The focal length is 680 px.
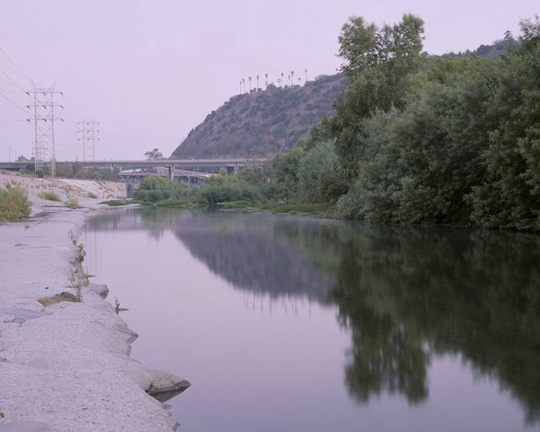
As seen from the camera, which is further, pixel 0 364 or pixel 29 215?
pixel 29 215

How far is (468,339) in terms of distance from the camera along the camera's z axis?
886cm

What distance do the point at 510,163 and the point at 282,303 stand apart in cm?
1736

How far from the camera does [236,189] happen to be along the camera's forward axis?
7025cm

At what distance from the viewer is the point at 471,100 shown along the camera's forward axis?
99.6 feet

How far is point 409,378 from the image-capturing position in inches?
286

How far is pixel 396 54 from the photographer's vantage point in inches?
1670

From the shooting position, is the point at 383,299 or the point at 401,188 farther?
the point at 401,188

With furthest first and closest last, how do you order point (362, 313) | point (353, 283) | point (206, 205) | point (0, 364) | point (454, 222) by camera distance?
point (206, 205) > point (454, 222) > point (353, 283) > point (362, 313) > point (0, 364)

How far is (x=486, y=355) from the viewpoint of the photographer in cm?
805

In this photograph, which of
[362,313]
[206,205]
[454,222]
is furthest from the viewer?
[206,205]

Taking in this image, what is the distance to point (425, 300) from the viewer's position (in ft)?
38.6

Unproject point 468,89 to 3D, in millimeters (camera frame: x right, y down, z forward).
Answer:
(8842, -5616, 30638)

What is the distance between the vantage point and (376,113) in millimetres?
39225

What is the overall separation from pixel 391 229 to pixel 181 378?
2469 cm

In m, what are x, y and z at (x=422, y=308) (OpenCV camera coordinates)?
(2.45, 1.48, 11.07)

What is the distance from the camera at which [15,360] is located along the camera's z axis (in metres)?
6.79

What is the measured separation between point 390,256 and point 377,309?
8.03 m

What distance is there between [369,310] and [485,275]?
4771 millimetres

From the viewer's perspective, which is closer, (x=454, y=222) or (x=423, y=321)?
(x=423, y=321)

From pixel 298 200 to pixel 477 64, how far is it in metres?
23.0

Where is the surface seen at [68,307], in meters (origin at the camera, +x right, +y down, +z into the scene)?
(-2.86, 1.30, 9.70)

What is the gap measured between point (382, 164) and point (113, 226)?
14110 mm
